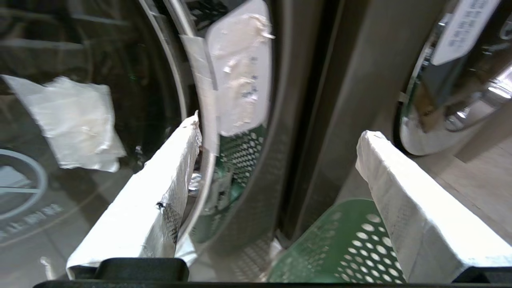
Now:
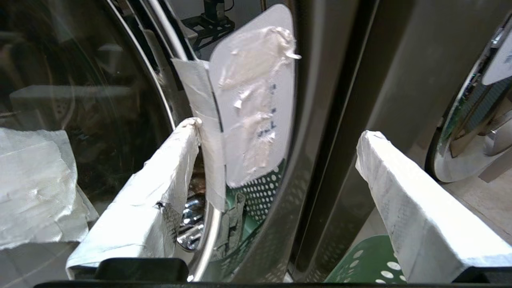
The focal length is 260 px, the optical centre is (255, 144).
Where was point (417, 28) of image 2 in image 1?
[375, 17]
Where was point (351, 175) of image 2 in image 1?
[330, 144]
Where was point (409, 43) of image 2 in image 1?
[370, 29]
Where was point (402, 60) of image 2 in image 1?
[365, 43]
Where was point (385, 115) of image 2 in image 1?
[354, 90]
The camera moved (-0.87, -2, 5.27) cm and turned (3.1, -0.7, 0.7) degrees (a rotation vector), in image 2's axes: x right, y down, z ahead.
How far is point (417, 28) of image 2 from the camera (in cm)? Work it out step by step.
Match in image 1: (375, 17)
Lens distortion: small
With the camera's turn undone = (375, 17) rotated by (-3.1, 0.7, -0.7) degrees = (374, 32)
Parallax in x = 374 - 417 = -43 px
Pixels from centre = 374 - 255 = 119 px
Depth = (focal length · move right - pixels from centre · move ahead) / parallax = (260 · (-0.87) - 119 · 5.27) / (-43) = (-226.2 - 627.13) / (-43) = -853.33 / (-43) = 19.8 cm
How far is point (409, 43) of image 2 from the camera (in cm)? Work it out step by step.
Match in image 1: (370, 29)
Lens distortion: small
With the camera's turn undone = (370, 29) rotated by (-3.1, 0.7, -0.7) degrees = (370, 43)
Parallax in x = 370 - 409 = -39 px
Pixels from centre = 370 - 255 = 115 px
Depth = (focal length · move right - pixels from centre · move ahead) / parallax = (260 · (-0.87) - 115 · 5.27) / (-39) = (-226.2 - 606.05) / (-39) = -832.25 / (-39) = 21.3 cm
